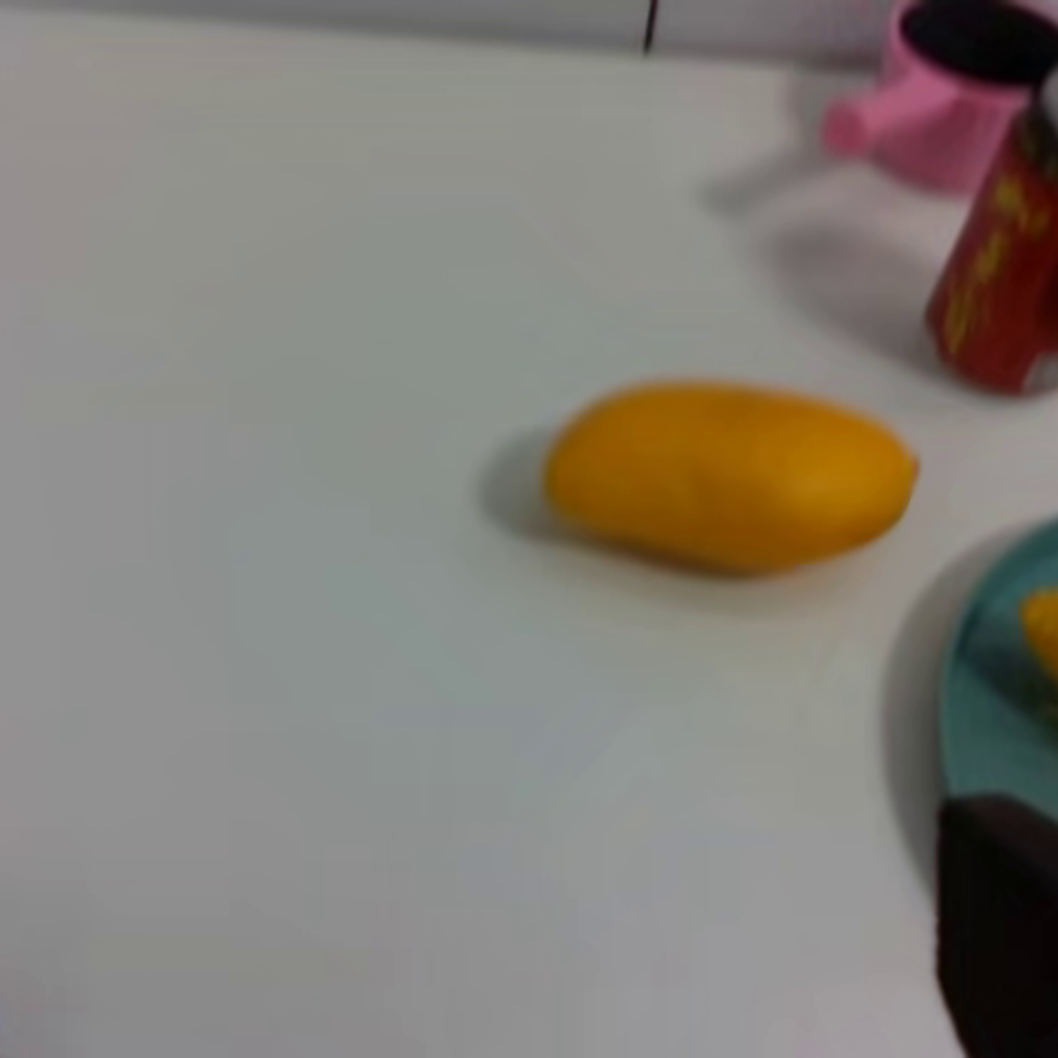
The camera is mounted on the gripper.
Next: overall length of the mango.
12.1 cm.
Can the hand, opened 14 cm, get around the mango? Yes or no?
Yes.
